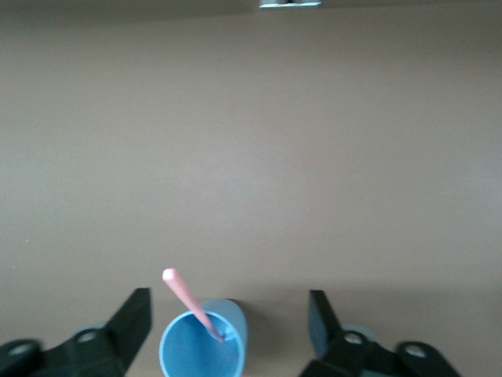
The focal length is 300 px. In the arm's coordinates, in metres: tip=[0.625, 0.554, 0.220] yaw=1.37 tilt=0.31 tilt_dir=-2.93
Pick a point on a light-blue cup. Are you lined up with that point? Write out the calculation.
Light-blue cup: pixel (190, 353)
Going straight down, the gripper lands at: (265, 266)
Error right in the picture ≈ -0.076 m
Error up in the picture ≈ -0.086 m
Picture right, in the arm's axes = (cos(yaw), sin(yaw)) = (cos(1.37), sin(1.37)) = (0.199, 0.980)
Picture up, in the arm's axes = (-sin(yaw), cos(yaw)) = (-0.980, 0.199)
Move = error right × picture right + error up × picture up = -0.076 × (0.199, 0.980) + (-0.086) × (-0.980, 0.199) = (0.069, -0.092) m
New position = tip + move = (0.625, 0.554) + (0.069, -0.092) = (0.694, 0.462) m
Distance to move = √(0.069² + (-0.092)²) = 0.115 m
Lined up (within 0.02 m)? 0.115 ≥ 0.02, so no
